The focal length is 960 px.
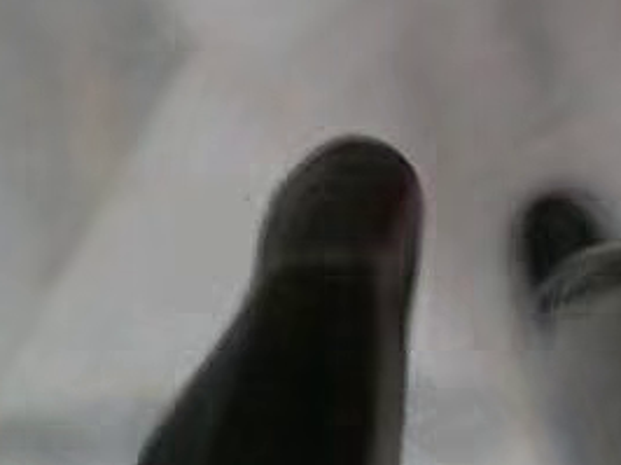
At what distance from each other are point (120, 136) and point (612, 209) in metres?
0.340

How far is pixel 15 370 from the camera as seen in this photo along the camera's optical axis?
724mm

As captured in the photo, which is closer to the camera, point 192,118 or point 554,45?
point 554,45

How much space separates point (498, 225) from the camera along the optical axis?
24.82 inches

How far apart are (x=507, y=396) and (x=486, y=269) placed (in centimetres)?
8.8

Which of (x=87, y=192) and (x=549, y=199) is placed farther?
(x=87, y=192)

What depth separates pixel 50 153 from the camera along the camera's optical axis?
27.37 inches

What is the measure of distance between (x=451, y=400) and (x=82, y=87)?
13.06 inches

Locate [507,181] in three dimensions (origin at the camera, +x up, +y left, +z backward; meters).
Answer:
(0.034, -0.132, -0.625)

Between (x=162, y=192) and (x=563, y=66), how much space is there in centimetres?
28.7

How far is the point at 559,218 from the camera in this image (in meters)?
0.612

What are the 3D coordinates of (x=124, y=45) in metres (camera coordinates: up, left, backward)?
(0.128, 0.124, -0.671)

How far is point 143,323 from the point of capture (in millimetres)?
694

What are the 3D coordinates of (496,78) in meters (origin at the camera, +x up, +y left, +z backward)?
(0.102, -0.123, -0.617)

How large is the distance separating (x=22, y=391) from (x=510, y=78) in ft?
1.340

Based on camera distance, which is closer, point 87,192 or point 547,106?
point 547,106

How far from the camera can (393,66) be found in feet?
2.072

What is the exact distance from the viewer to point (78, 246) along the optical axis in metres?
0.699

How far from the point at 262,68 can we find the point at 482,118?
15.2cm

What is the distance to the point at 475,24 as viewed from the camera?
2.020 ft

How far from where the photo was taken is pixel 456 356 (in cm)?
64.7
